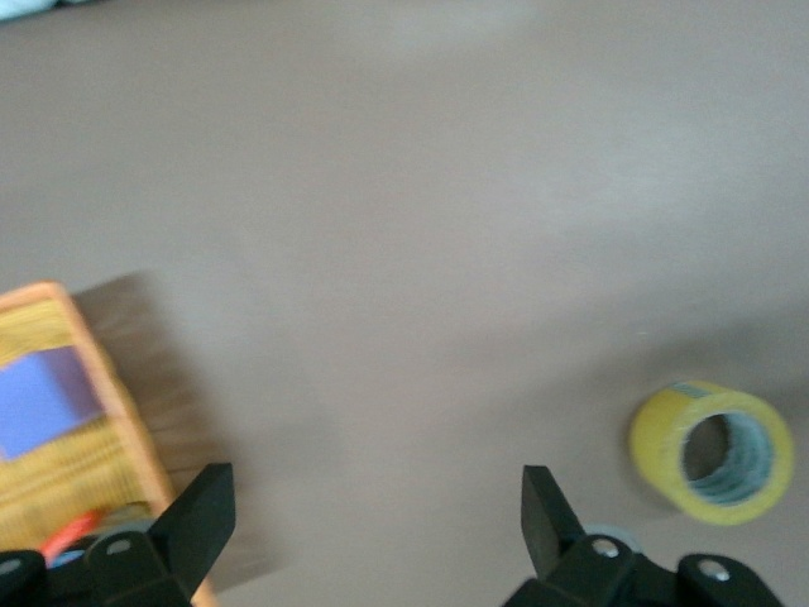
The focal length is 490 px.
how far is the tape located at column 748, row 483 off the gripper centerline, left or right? Approximately 11.5 in to the right.
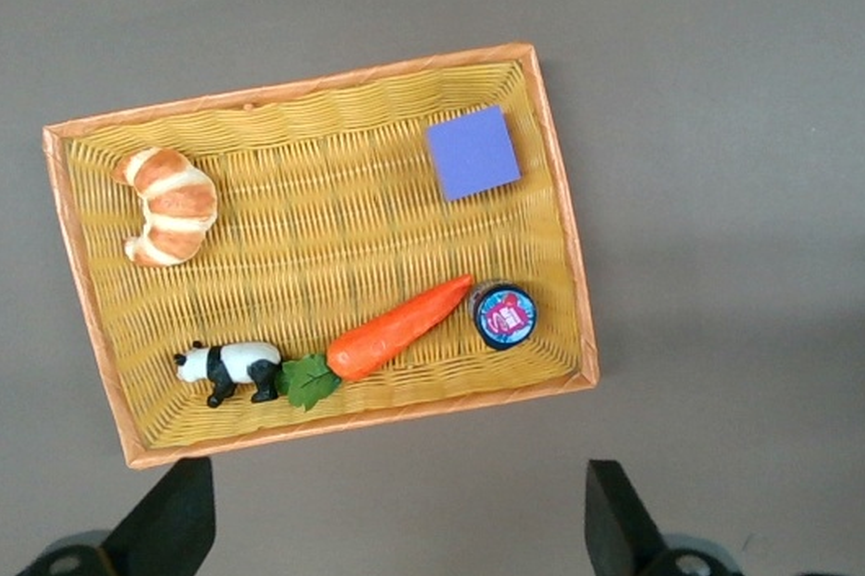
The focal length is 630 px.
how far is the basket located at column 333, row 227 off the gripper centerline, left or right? Approximately 3.3 in to the left.
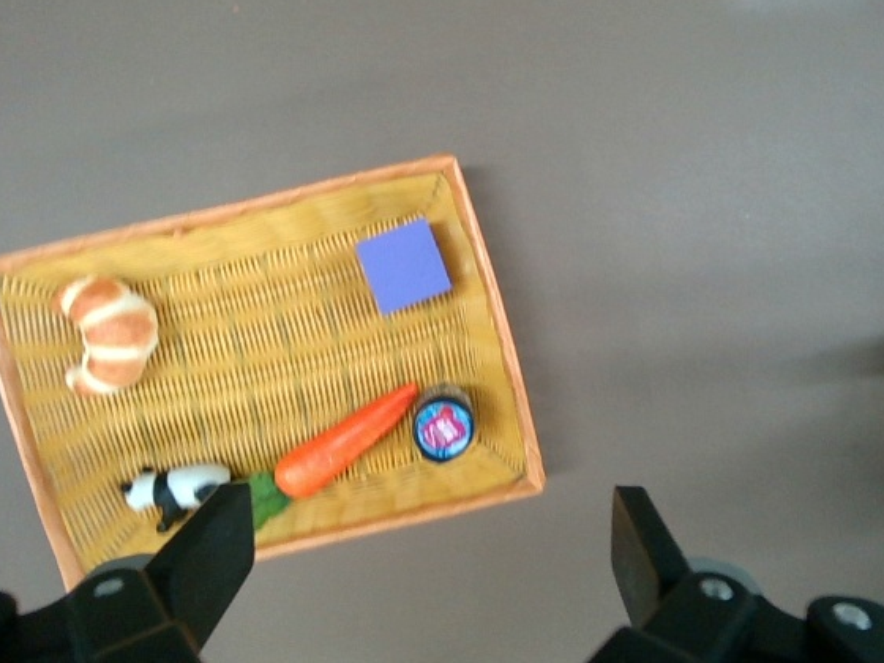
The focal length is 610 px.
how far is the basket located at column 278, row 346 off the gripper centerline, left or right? Approximately 6.3 in to the left.
